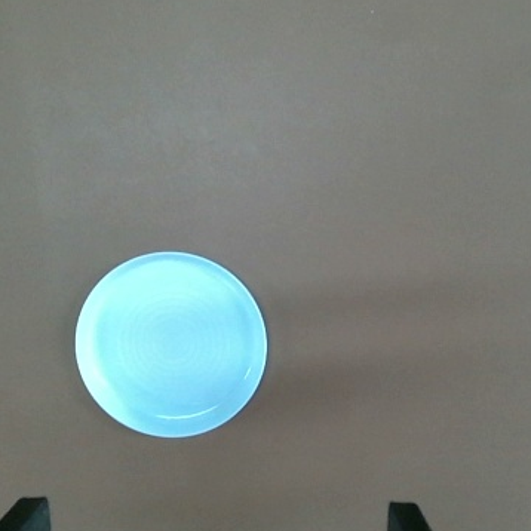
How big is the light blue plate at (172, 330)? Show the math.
Real size: about 18.5 cm
Edge pixels: (76, 344), (266, 344)
Apparent size = 266 - 76 = 190 px
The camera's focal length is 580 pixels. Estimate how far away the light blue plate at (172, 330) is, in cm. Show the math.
Distance from the camera = focal length * real size / apparent size = 580 * 18.5 / 190 = 56.5 cm
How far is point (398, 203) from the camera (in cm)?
56.4
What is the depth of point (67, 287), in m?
0.56
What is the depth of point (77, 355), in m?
0.56
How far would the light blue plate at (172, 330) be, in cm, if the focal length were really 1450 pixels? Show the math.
Distance from the camera = focal length * real size / apparent size = 1450 * 18.5 / 190 = 141.2 cm
